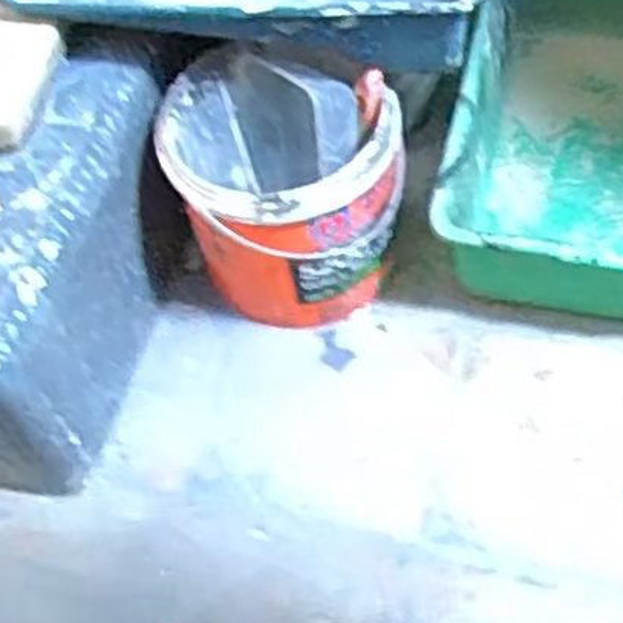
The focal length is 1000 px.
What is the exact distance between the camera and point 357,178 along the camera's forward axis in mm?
733

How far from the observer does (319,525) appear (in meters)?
0.79

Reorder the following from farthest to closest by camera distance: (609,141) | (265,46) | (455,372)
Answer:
1. (609,141)
2. (455,372)
3. (265,46)

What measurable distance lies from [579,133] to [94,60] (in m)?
0.47

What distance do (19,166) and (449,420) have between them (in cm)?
39.2

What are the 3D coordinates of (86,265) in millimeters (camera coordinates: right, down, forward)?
(-170, -35, 765)

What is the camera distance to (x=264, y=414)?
0.84 metres

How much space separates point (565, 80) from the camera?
0.99 metres

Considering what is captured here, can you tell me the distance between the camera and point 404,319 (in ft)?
2.86

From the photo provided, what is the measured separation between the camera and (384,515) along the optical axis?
78.8 centimetres

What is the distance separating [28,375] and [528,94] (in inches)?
21.97

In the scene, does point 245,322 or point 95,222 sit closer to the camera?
point 95,222

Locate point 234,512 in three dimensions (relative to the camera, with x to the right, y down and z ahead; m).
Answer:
(-0.059, 0.156, 0.798)

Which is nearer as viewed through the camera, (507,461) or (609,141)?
(507,461)

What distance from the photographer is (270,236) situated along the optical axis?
766mm

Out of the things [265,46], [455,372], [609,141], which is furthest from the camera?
[609,141]

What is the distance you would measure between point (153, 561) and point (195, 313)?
9.11 inches

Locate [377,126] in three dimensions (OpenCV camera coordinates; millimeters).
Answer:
(49, -139, 738)

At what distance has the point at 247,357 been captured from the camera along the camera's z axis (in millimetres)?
871

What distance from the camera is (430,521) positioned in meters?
0.78

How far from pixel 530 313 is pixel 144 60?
1.267 feet

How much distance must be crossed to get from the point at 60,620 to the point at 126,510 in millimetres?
93
